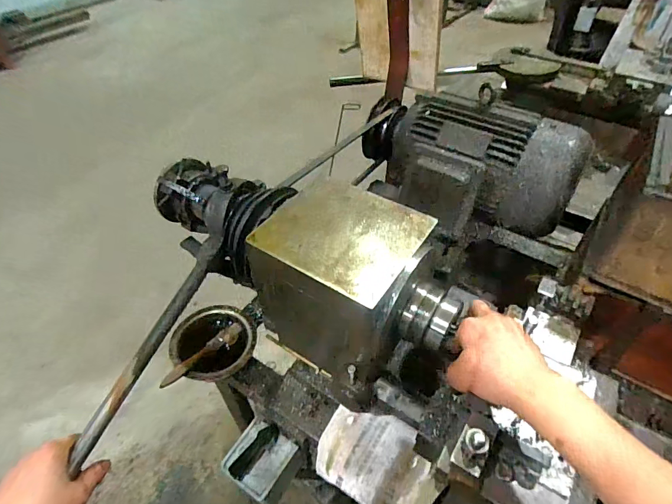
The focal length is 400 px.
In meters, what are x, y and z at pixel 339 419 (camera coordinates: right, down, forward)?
(0.005, 0.248, 0.589)

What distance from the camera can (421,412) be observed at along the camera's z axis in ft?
1.59

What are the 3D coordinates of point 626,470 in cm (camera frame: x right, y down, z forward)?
(19.7, 14.8, 27.0)

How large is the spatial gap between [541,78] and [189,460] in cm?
158.4

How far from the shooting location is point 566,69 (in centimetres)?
115.3

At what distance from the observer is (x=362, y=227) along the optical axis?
1.529 feet

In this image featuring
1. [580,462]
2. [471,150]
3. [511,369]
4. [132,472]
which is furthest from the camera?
[132,472]

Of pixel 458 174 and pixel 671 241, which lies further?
pixel 458 174

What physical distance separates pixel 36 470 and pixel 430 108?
705 millimetres

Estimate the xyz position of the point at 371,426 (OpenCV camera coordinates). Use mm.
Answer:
(50, 250, 570)

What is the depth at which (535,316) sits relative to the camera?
54.2cm

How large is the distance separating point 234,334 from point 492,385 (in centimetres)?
44.6

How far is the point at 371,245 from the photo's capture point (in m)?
0.45

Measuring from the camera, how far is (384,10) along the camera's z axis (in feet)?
2.69

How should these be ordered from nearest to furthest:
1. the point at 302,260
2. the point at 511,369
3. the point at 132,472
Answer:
the point at 511,369, the point at 302,260, the point at 132,472

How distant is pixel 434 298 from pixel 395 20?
2.156ft

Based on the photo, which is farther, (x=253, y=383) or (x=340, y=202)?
(x=253, y=383)

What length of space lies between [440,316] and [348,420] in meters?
0.25

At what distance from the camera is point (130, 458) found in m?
1.26

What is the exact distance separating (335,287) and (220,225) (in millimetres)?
226

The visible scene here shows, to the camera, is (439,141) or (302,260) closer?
(302,260)

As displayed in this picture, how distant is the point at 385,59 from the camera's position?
924mm

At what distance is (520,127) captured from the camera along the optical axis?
638 mm
